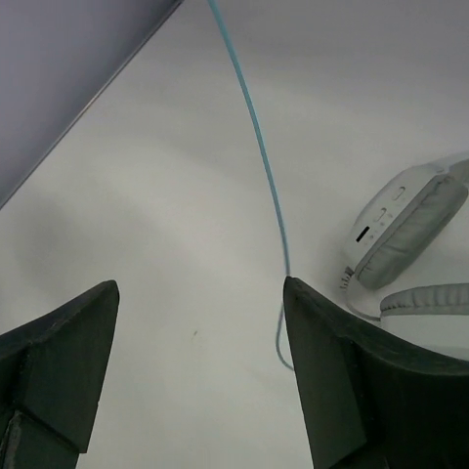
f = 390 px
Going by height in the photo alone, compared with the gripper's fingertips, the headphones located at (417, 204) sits higher.
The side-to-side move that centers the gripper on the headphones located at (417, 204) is 6.1 in right.
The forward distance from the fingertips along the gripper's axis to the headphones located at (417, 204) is 4.6 in.
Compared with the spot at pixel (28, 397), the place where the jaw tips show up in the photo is higher.
